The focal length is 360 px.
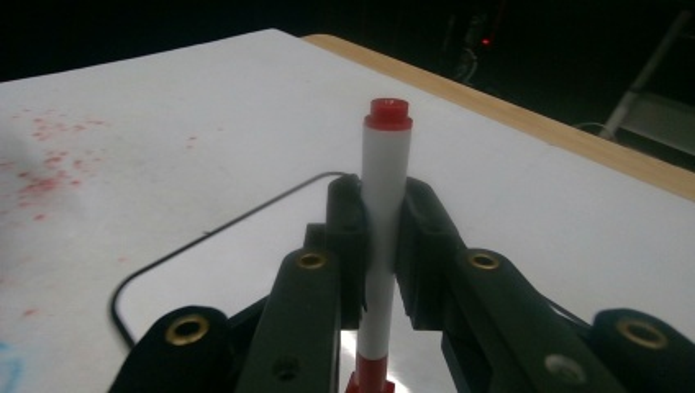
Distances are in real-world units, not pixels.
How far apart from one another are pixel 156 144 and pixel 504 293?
0.898 ft

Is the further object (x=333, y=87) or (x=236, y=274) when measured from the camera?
(x=333, y=87)

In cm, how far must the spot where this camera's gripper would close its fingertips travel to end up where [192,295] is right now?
10.9

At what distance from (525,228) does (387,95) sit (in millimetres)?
199

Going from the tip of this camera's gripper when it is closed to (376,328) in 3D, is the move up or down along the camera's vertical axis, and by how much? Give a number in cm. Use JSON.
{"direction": "down", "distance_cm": 2.9}

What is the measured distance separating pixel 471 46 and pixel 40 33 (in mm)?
1604

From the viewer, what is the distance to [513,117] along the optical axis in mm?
384

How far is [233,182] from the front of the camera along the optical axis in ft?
0.794

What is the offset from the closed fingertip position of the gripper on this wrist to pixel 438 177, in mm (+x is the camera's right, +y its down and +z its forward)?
(59, -23, 151)

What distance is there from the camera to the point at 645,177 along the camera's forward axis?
0.316m

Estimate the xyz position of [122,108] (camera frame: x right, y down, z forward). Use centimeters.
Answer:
(-19.3, -7.6, 30.4)

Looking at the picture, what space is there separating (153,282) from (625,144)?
1624 millimetres

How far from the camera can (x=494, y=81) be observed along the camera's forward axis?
1.724 m

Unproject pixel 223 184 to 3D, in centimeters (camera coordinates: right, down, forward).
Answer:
(-8.2, -0.9, 23.9)

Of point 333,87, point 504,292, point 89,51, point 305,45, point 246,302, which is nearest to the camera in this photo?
point 504,292

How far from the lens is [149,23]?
926 millimetres

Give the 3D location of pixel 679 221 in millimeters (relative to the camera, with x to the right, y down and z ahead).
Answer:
(233, 17, 247)

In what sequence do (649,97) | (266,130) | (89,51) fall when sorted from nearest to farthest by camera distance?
(266,130) < (89,51) < (649,97)

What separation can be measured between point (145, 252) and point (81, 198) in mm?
68

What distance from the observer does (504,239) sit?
0.722 ft

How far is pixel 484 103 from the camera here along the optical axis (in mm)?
405

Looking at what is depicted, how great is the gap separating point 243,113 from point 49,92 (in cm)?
17.5

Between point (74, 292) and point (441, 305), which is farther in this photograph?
point (74, 292)

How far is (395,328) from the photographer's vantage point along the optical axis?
6.51 inches

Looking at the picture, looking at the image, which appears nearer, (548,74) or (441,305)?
(441,305)

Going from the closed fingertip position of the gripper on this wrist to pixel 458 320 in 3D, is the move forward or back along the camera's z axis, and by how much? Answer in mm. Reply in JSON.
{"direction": "back", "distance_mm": 40}

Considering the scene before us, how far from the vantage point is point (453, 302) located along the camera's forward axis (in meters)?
0.075
